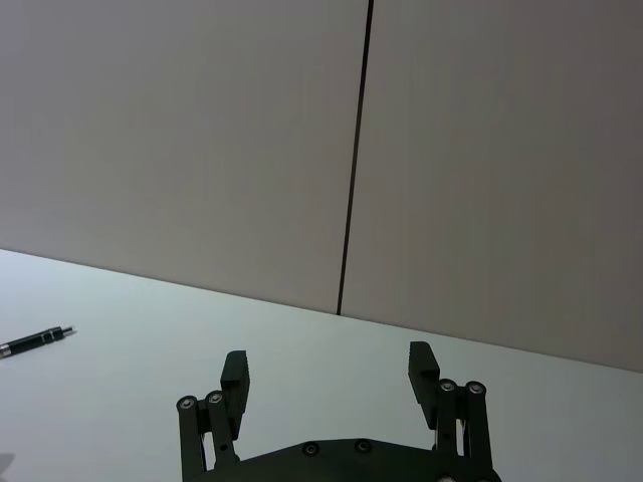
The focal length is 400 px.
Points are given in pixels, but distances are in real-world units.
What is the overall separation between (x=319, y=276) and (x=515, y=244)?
0.666 ft

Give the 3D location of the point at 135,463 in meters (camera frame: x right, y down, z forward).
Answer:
(-0.136, 0.164, 0.289)

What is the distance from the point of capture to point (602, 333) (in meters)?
0.391

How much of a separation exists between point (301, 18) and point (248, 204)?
0.615 feet

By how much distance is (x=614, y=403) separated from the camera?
0.363m

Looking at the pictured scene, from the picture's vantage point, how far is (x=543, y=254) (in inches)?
14.62

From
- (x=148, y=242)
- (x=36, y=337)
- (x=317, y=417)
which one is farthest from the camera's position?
(x=148, y=242)

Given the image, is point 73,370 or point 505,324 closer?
point 73,370

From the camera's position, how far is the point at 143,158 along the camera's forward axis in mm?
436

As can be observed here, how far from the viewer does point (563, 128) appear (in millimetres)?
320

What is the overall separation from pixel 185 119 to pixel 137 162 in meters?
0.084

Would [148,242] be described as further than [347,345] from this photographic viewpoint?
Yes

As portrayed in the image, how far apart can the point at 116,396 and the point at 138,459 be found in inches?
2.77

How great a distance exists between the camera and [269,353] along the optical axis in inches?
15.79

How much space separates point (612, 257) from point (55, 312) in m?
0.567

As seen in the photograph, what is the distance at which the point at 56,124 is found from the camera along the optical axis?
1.463 feet

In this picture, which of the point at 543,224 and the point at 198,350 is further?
the point at 198,350

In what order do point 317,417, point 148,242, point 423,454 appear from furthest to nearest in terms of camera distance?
point 148,242 > point 317,417 > point 423,454

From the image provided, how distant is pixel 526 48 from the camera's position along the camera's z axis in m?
0.303

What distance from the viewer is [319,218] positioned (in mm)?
415

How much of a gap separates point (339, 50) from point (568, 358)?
38.5cm

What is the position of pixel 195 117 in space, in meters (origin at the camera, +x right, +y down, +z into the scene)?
(-0.125, -0.126, 0.400)

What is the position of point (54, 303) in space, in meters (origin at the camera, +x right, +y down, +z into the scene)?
(-0.303, 0.071, 0.450)
